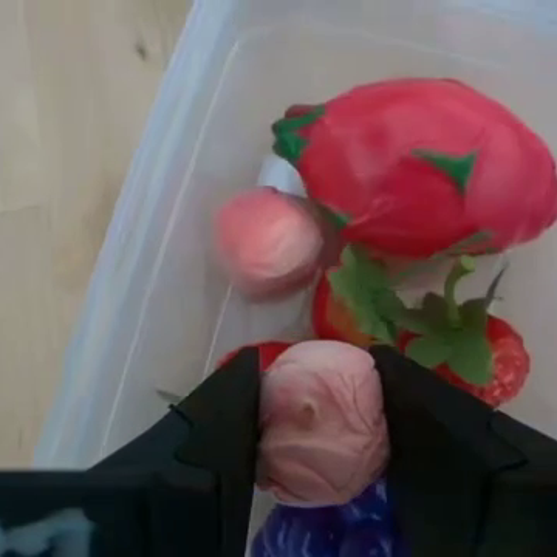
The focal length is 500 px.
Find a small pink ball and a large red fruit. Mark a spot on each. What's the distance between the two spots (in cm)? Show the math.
Small pink ball: at (268, 231), depth ≈ 13.0 cm
Large red fruit: at (420, 160), depth ≈ 11.6 cm
Difference in the image plane ≈ 3.8 cm
Depth difference = 13.0 - 11.6 = 1.4 cm
Straight-line distance = sqrt(difference in the image plane^2 + depth difference^2) = sqrt(3.8^2 + 1.4^2) = 4.0 cm
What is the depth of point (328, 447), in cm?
8.0
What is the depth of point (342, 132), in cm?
12.3
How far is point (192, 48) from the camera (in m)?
0.173
